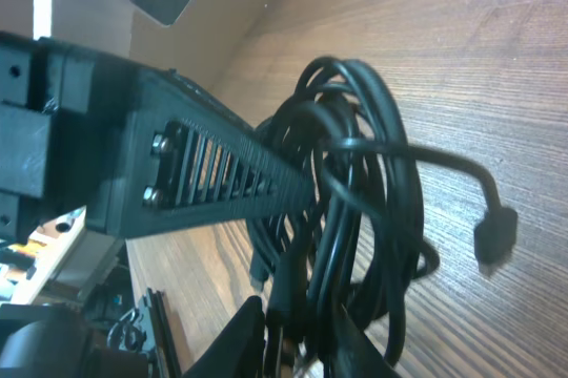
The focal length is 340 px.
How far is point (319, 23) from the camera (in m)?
0.54
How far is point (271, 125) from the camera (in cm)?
14.2
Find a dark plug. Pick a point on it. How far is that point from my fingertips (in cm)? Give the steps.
Where the fingertips would meet: at (293, 313), depth: about 9.5 cm
Dark plug: at (494, 232), depth: about 20.4 cm
Forward = object depth - fingertip depth = 20.4 - 9.5 = 10.9 cm
Right of the fingertips: about 12.1 cm
Down from the fingertips: about -0.8 cm
Straight-line distance = sqrt(forward^2 + right^2 + down^2) = sqrt(10.9^2 + 12.1^2 + (-0.8)^2) = 16.3 cm
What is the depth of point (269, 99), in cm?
53.2
